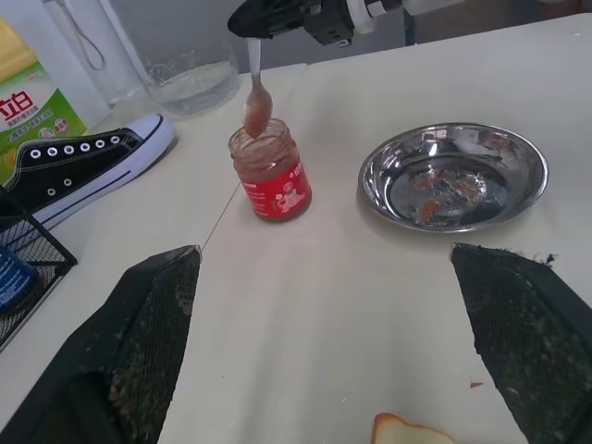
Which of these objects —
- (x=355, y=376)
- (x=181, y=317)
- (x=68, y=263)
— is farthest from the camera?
(x=68, y=263)

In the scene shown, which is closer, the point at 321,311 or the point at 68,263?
the point at 321,311

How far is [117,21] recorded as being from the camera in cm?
75.9

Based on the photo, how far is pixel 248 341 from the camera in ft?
0.87

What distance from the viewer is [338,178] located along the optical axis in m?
0.38

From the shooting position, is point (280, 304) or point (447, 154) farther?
point (447, 154)

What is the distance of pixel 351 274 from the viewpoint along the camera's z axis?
28.4cm

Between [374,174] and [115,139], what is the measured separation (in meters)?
0.36

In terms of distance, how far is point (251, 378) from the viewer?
24.5 centimetres

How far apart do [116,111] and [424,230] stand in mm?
588

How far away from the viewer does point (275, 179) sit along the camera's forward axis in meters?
0.31

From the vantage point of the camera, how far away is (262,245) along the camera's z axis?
13.24 inches

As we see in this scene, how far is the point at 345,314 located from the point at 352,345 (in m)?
0.03

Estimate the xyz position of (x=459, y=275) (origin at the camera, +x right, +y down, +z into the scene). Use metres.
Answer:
(0.045, 0.014, 0.100)

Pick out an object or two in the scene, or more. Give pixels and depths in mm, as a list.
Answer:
- spoon (256, 92): 278 mm

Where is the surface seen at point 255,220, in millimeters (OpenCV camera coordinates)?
(-39, -3, 363)

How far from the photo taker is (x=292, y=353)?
24.9 centimetres

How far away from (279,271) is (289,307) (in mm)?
39
